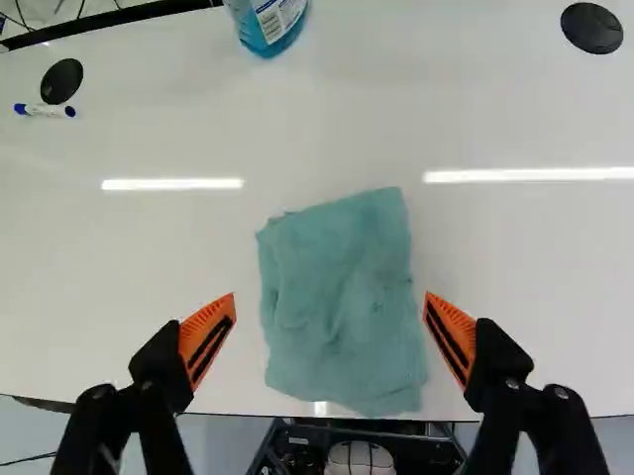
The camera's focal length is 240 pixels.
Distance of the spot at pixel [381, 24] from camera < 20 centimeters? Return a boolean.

false

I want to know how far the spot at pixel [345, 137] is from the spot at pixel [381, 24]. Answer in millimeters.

around 183 millimeters

